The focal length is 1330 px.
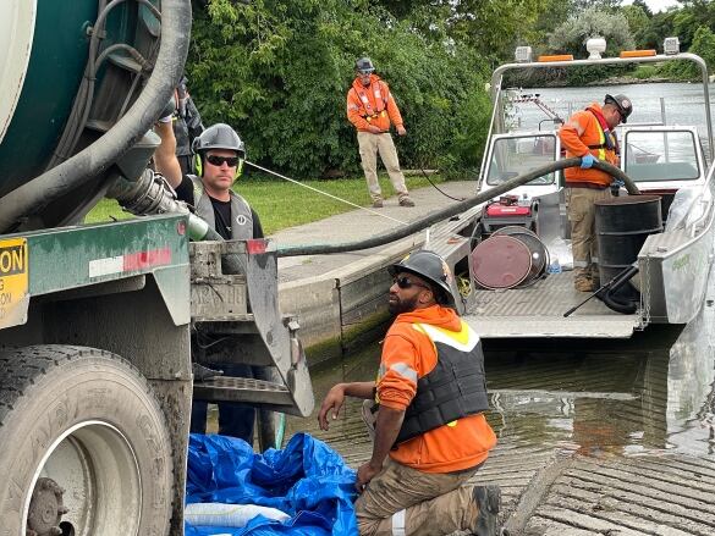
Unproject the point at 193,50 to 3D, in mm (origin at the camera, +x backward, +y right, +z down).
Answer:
(-20907, -2581, -3429)

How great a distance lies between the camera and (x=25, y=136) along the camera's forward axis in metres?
4.15

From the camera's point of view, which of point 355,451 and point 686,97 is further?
point 686,97

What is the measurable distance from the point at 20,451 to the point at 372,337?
8390 millimetres

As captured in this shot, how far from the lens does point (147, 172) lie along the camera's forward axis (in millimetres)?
4930

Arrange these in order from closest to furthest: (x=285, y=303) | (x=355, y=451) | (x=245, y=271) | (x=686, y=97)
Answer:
(x=245, y=271) → (x=355, y=451) → (x=285, y=303) → (x=686, y=97)

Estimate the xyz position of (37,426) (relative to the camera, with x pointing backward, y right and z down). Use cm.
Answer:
(-389, -94, 47)

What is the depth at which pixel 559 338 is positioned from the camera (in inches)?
423

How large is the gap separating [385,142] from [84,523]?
13803 mm

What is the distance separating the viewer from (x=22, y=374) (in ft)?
13.0

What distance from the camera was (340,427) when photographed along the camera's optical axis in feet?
29.2

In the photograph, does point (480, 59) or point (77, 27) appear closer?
point (77, 27)

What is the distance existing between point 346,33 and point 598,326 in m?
11.4

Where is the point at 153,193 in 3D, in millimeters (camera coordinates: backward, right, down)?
(-4946, -761, -278)

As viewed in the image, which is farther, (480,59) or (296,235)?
(480,59)

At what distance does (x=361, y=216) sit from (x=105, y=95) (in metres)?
11.5

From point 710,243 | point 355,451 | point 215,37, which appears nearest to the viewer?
point 355,451

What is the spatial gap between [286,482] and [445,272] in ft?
3.82

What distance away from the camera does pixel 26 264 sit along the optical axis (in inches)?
151

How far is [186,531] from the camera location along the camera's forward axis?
5.23 meters

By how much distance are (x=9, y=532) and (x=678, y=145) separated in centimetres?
1058

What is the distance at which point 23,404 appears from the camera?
3864 millimetres

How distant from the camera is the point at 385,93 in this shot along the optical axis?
1783 centimetres
